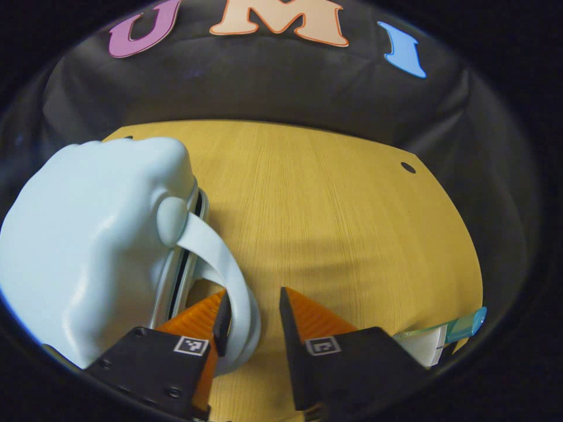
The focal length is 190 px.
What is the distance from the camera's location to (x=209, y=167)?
1.082 ft

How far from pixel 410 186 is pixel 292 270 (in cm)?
41.2

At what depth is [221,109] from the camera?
0.447 meters

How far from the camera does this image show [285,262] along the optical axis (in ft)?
0.759

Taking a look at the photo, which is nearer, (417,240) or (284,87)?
(417,240)

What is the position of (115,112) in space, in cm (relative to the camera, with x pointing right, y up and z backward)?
(-53.6, 39.3, -35.3)

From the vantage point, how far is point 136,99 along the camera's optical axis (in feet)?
1.128

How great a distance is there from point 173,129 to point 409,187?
0.663m

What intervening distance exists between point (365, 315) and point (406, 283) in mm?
99

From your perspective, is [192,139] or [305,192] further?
[192,139]

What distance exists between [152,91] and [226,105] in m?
0.243

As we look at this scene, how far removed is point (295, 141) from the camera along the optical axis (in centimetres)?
43.9

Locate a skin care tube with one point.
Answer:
[448, 334]

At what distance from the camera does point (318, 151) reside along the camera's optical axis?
424mm

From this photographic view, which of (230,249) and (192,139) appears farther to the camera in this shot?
(192,139)

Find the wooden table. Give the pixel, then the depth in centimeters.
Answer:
(339,205), 31.5 centimeters

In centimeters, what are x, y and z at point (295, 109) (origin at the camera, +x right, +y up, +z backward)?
(4.9, 32.6, -46.0)

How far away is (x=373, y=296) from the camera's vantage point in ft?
0.707

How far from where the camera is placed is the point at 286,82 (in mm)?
388
